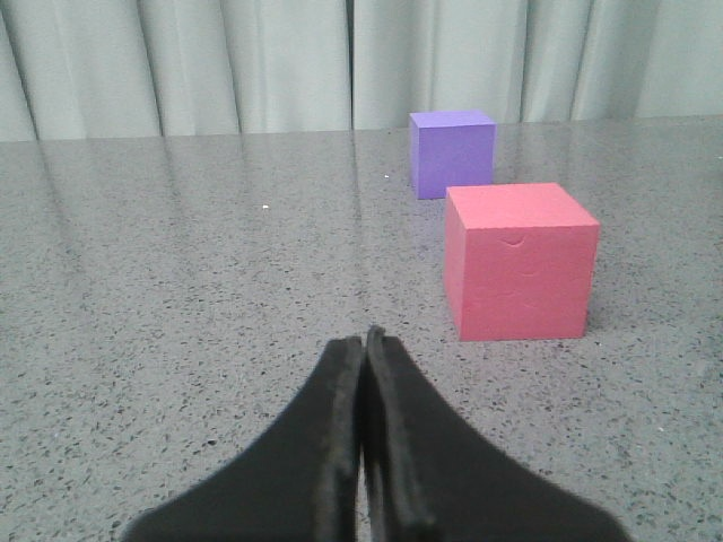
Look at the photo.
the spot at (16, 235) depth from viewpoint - 0.418 metres
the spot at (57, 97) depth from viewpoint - 0.674 metres
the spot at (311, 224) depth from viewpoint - 0.418 metres
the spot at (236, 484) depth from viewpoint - 0.066 metres
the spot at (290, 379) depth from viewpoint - 0.248 metres
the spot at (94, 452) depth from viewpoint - 0.212 metres
